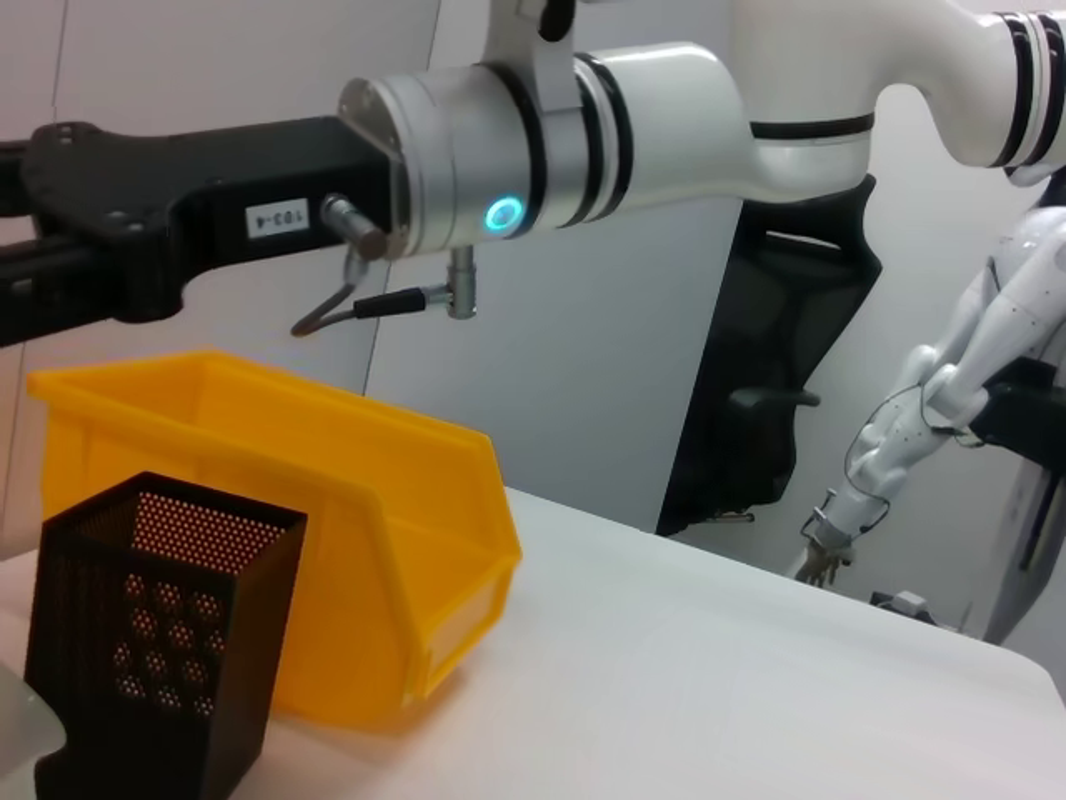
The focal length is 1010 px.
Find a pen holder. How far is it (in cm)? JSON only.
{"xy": [160, 600], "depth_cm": 34.7}
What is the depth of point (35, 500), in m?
0.571
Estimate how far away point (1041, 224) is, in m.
1.807
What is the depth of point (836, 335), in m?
2.426
